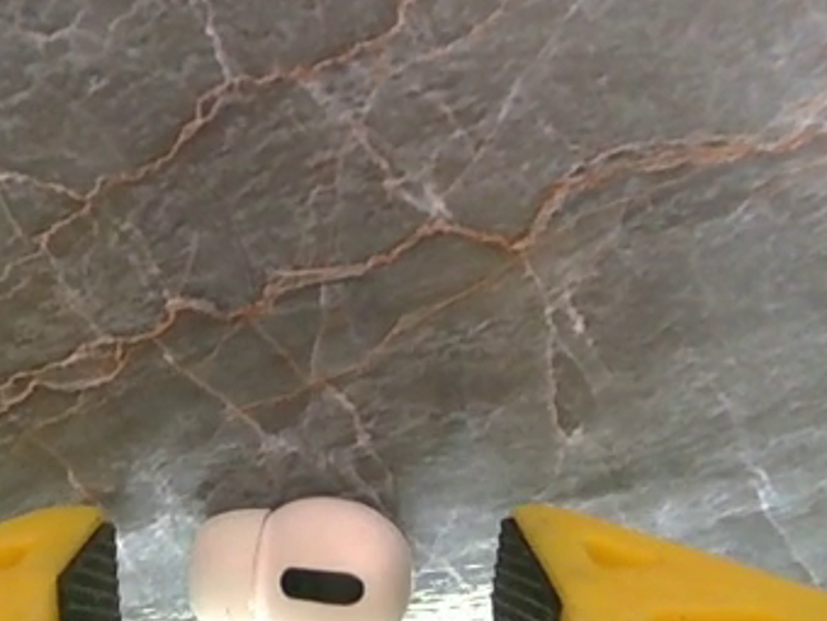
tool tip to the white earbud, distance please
The fingertips are 0.3 centimeters from the white earbud.
